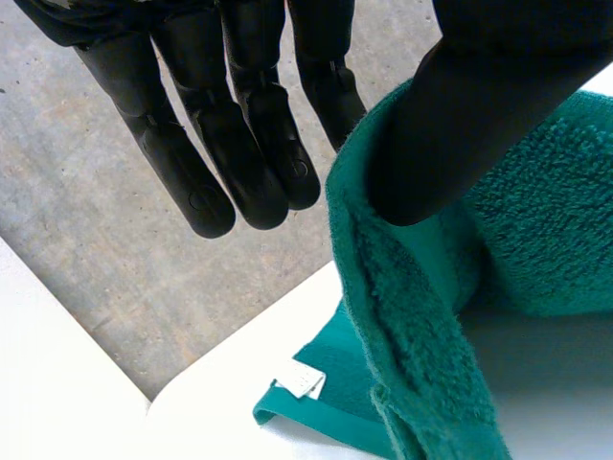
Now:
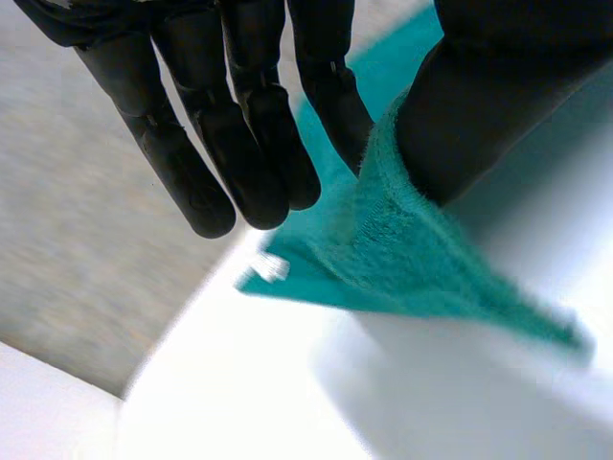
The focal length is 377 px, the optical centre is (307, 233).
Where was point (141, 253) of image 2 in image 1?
[210, 272]
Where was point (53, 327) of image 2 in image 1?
[116, 316]
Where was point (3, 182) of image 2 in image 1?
[120, 180]
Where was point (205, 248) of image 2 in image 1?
[268, 285]
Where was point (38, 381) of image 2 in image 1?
[89, 363]
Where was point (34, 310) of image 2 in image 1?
[106, 297]
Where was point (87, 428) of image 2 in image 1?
[115, 423]
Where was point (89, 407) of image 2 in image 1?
[122, 402]
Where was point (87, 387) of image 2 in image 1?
[126, 382]
